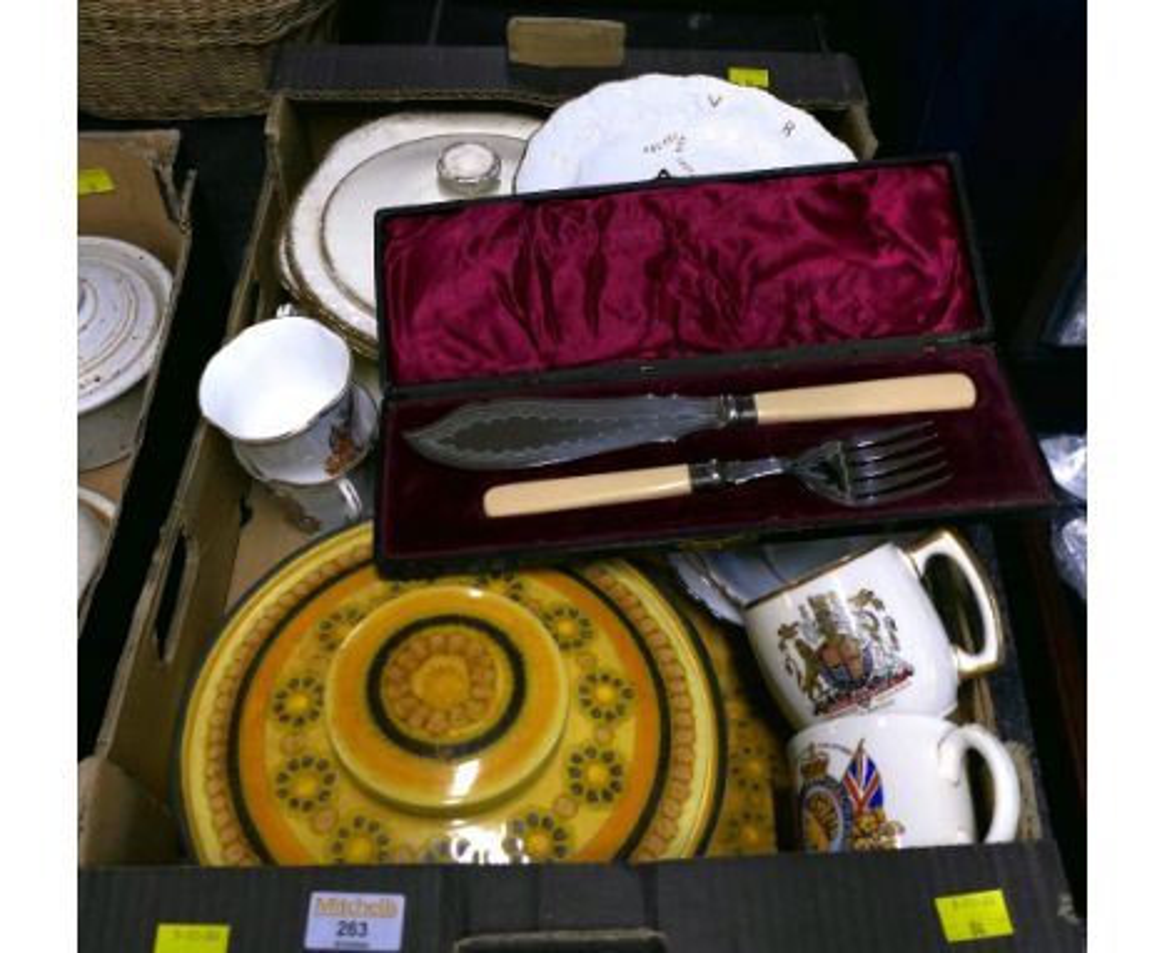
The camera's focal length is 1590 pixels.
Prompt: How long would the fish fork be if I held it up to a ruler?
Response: about 25.1 centimetres

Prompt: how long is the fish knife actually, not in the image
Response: about 31.8 centimetres

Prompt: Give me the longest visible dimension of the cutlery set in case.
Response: about 36.3 centimetres

